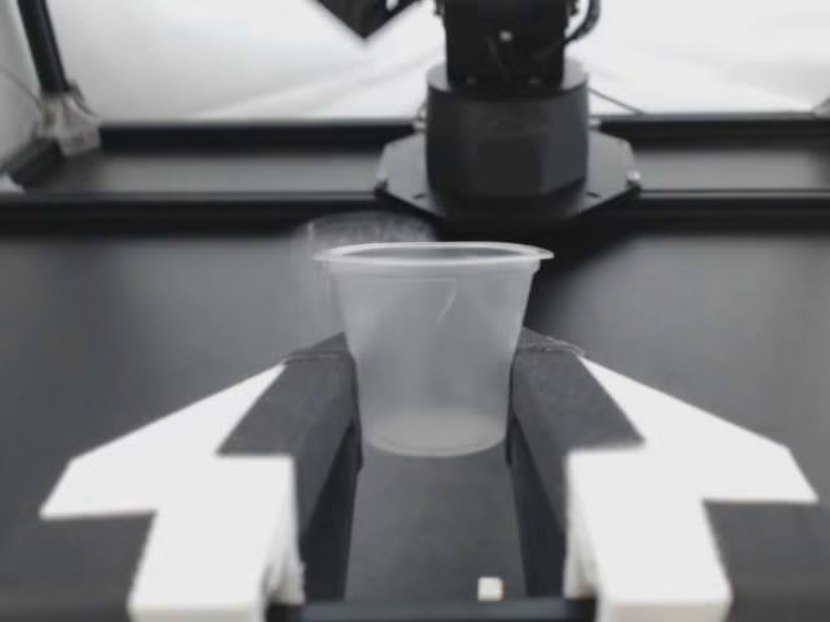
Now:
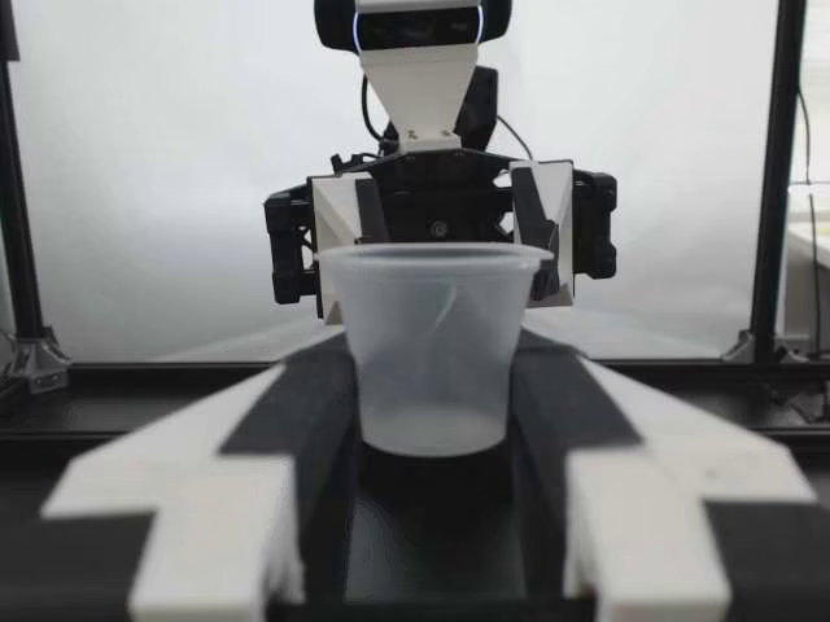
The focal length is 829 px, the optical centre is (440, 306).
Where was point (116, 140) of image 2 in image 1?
out of view
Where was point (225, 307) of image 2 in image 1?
[261, 58]
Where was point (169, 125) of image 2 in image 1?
out of view
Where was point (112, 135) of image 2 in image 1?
out of view
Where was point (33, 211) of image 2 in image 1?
out of view
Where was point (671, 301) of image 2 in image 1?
[763, 46]
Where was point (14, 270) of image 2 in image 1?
[27, 15]
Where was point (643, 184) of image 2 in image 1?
out of view
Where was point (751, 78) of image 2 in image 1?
out of view
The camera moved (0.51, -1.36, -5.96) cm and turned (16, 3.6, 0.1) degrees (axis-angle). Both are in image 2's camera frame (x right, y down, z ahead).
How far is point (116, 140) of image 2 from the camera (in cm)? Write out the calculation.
Same point in image 1: out of view, so can't triangulate
Depth ~ 86.8 cm
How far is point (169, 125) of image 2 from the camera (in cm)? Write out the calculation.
Same point in image 1: out of view, so can't triangulate
Depth ~ 86.8 cm
